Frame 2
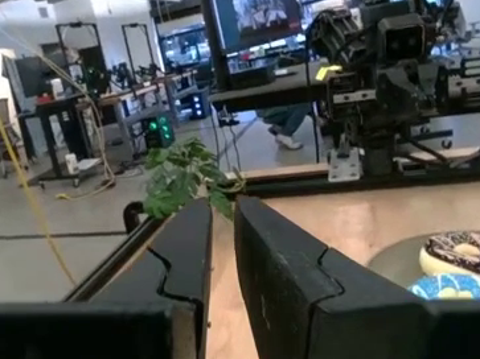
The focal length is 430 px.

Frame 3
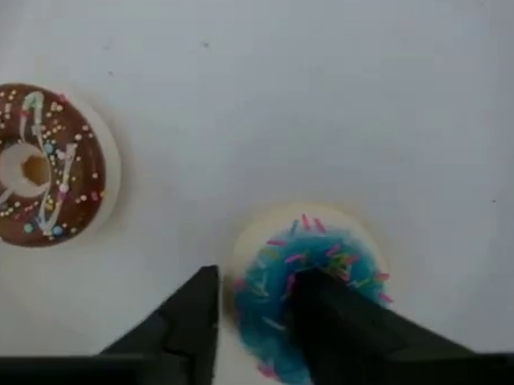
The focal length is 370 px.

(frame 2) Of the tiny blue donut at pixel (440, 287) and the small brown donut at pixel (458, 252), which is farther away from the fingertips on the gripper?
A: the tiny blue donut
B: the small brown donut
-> B
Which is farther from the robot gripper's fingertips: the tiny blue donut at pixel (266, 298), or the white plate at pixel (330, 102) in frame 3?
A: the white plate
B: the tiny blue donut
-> A
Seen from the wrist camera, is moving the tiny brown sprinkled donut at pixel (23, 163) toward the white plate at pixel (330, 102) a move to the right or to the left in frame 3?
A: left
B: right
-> B
